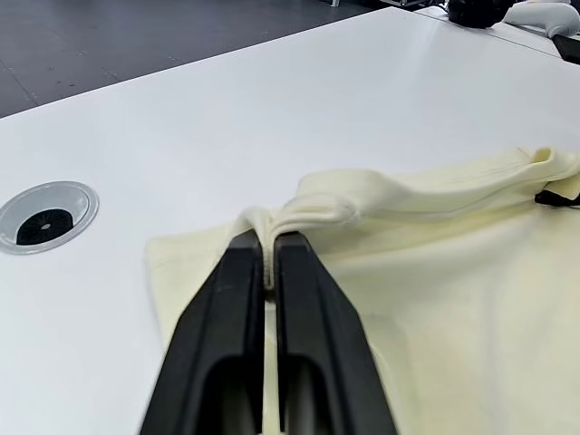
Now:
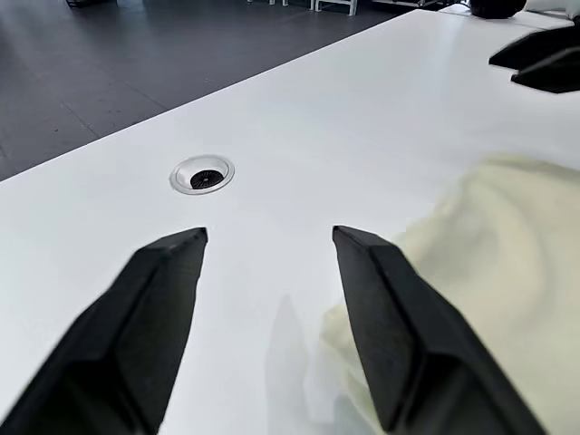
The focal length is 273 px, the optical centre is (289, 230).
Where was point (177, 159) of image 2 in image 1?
[18, 187]
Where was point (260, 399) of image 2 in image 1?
out of view
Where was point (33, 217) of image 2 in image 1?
out of view
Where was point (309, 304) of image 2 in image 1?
out of view
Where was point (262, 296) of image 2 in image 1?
out of view
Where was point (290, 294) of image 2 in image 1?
out of view
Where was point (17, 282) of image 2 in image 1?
out of view
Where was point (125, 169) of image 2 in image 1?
out of view
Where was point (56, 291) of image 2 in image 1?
out of view
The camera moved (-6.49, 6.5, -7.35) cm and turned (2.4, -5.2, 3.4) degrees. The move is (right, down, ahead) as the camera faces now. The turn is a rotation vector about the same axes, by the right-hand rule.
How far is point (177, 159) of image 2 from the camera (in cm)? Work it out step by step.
In image 1: (18, 187)
Lens distortion: small
Corrected for the turn = (18, 187) rotated by (-2.4, 5.2, -3.4) degrees = (63, 216)
Shift in x = 63 - 177 = -114 px
Pixels from centre = 63 - 289 = -226 px
Depth = (focal length * move right - pixels from centre * move ahead) / shift = (273 * (-6.49) - (-226) * (-7.35)) / (-114) = (-1771.77 - 1661.1) / (-114) = -3432.87 / (-114) = 30.1 cm
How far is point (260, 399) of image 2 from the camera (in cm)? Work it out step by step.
In image 1: out of view, so can't triangulate
Estimated depth: about 14.4 cm
